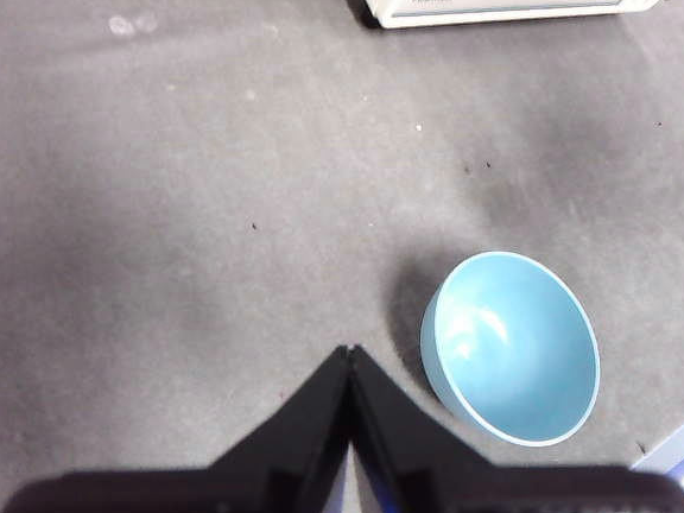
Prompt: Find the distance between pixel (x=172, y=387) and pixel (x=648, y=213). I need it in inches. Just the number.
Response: 17.8

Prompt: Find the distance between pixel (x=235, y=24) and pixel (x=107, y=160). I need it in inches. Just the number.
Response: 6.2

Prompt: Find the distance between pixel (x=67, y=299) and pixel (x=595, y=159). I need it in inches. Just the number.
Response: 18.1

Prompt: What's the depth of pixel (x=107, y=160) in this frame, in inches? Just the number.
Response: 13.5

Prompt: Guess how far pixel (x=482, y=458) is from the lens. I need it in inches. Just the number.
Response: 3.2

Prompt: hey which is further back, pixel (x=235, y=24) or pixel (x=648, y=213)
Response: pixel (x=648, y=213)

